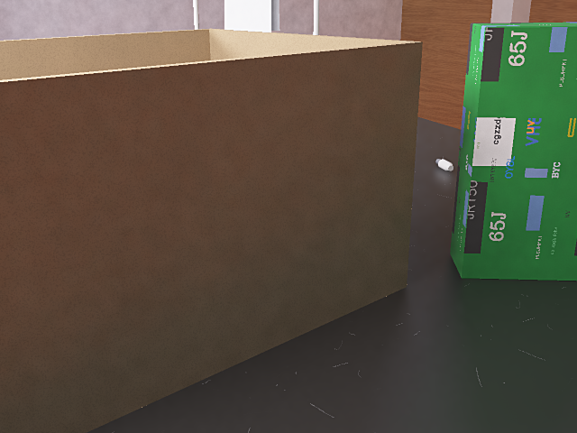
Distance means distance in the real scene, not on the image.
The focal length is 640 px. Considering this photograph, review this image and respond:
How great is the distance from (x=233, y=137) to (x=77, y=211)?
0.114 metres

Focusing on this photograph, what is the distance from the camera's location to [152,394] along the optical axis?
427 mm

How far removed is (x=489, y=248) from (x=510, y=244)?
1.9cm

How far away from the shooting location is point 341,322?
0.532 meters

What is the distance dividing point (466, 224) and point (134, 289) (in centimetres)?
33.0

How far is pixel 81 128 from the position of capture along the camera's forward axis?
0.347 meters

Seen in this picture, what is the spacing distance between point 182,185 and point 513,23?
1.147 feet

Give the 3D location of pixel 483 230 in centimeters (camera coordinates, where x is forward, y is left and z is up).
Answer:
(59.5, -18.0, -1.3)

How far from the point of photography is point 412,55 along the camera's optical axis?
518 mm

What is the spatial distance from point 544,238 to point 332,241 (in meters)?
0.217

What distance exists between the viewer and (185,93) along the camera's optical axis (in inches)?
15.15

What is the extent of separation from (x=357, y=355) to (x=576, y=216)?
0.836ft

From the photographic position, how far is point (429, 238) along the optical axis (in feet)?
2.330

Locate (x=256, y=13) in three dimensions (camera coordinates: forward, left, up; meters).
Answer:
(0.893, 0.045, 0.285)

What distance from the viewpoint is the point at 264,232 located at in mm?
458

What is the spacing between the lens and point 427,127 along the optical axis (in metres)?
1.272

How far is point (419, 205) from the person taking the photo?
819mm

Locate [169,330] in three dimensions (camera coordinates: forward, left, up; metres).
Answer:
(0.422, 0.079, -0.076)
